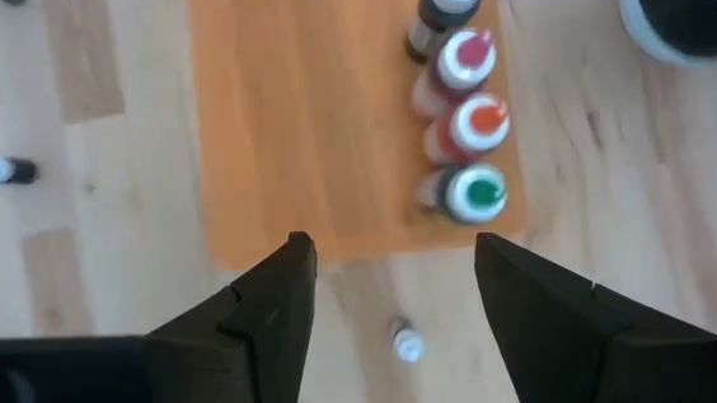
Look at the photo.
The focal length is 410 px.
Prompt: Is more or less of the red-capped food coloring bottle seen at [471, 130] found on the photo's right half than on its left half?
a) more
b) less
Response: a

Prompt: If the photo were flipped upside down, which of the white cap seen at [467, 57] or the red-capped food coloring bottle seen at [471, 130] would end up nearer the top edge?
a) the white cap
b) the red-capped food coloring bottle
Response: b

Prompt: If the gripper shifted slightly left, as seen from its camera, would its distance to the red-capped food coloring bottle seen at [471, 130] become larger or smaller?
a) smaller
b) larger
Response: b

